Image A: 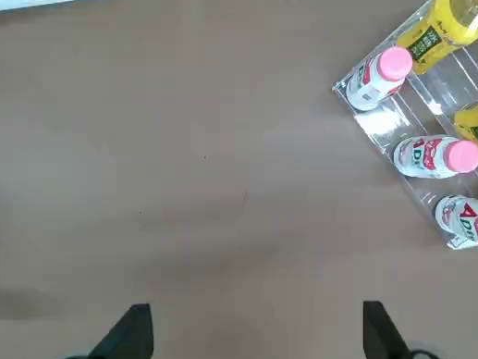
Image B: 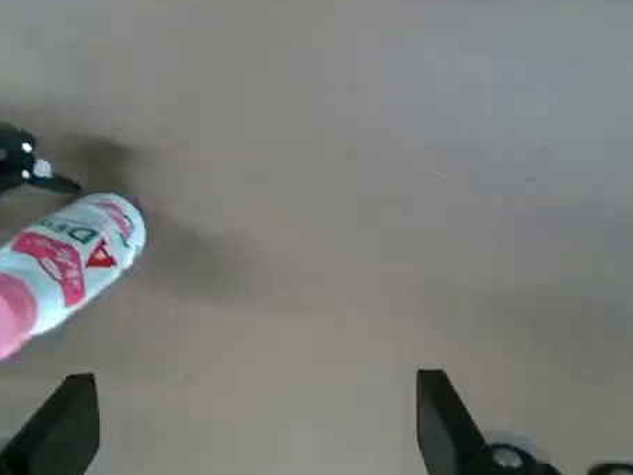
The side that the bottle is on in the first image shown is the right.
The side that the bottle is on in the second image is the left.
